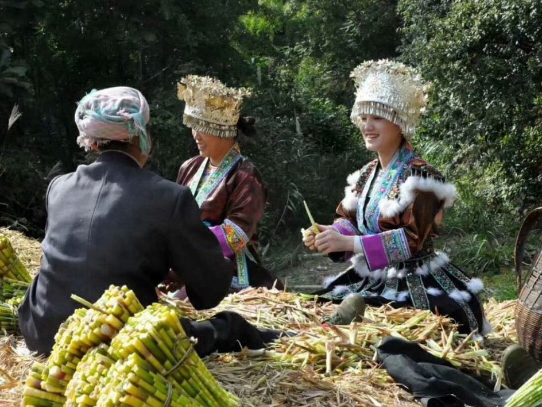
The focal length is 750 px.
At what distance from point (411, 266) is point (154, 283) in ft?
5.42

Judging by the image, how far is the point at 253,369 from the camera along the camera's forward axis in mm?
2847

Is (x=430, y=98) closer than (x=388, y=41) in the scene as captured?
Yes

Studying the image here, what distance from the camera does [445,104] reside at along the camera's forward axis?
29.8ft

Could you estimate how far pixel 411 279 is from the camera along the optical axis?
157 inches

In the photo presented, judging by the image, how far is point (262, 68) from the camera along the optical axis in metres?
11.2

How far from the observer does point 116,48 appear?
9377 mm

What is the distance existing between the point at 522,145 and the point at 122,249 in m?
7.30

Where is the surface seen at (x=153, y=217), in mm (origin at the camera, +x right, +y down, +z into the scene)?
(-422, 50, 2682)

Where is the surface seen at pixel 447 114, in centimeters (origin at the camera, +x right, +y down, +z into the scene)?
(213, -107, 912)

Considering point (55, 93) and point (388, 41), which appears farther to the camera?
point (388, 41)

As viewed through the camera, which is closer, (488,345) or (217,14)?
(488,345)

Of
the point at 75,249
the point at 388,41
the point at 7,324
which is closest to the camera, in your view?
the point at 75,249

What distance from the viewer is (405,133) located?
4066mm

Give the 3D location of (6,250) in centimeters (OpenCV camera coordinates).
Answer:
(-130, 23, 366)

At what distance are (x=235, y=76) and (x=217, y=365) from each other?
7633 millimetres

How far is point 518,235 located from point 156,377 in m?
2.26

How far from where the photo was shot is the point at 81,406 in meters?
2.16

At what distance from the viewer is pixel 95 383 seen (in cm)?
217

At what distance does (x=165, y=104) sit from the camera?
9.20 metres

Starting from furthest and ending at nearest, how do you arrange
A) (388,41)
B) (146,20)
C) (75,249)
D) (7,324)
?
(388,41), (146,20), (7,324), (75,249)

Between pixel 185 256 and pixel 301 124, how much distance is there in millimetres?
8969

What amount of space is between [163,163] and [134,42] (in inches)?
59.7
